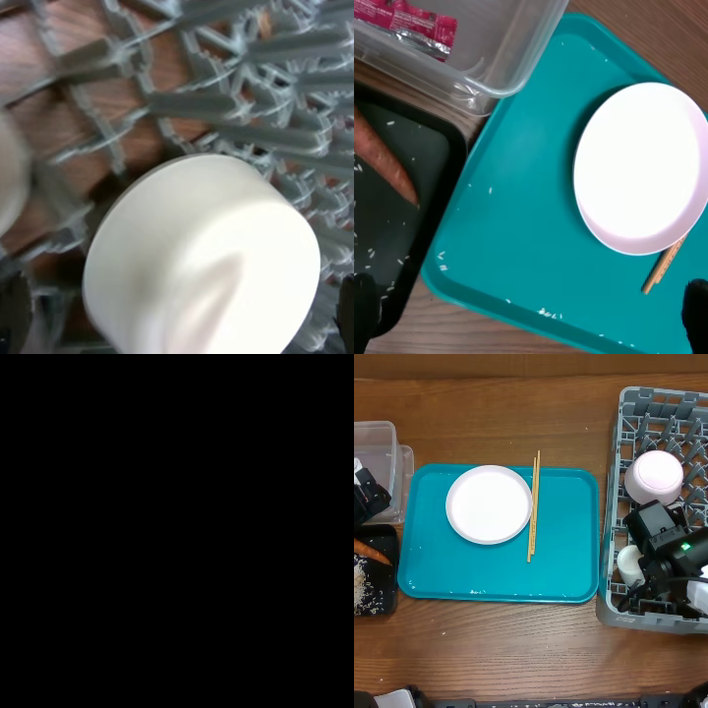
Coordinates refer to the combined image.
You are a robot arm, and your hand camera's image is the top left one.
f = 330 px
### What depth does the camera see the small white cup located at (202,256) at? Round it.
5 inches

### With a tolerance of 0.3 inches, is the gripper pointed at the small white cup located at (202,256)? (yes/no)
No

